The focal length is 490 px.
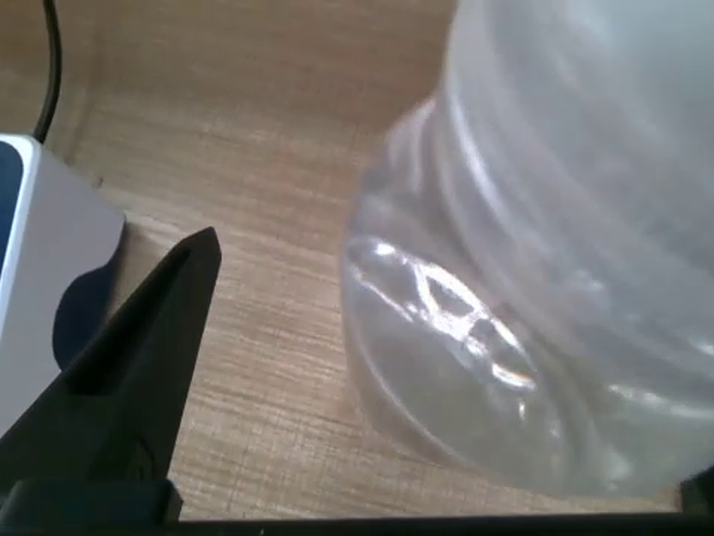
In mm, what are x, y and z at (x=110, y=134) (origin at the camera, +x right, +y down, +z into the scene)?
(-127, -69, 253)

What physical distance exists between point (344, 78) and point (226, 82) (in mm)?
65

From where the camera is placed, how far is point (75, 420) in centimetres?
7.4

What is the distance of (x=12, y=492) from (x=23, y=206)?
13.2 centimetres

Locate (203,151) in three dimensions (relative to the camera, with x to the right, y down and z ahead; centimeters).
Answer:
(-7.9, -6.0, 25.3)

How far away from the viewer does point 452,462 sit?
20.7cm

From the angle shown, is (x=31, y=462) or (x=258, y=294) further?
(x=258, y=294)

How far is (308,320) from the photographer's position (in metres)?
0.228

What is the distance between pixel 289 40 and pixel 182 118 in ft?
0.255

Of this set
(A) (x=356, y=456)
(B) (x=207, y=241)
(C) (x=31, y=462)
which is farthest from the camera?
(A) (x=356, y=456)

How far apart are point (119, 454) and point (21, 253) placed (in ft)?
0.397

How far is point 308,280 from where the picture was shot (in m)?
0.234

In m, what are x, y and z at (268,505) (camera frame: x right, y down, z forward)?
(-0.037, 0.098, 0.203)

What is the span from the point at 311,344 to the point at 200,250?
4.58 inches

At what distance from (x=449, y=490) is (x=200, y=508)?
10.4 centimetres

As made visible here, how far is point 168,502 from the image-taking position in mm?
65

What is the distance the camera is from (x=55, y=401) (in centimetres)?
7.7

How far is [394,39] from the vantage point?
28.5 centimetres

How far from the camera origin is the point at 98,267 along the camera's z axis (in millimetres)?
207

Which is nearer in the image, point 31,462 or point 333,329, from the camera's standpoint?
point 31,462

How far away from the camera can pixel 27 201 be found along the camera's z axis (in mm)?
166

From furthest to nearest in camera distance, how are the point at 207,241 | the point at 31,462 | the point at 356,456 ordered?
the point at 356,456, the point at 207,241, the point at 31,462

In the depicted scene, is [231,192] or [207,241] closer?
[207,241]
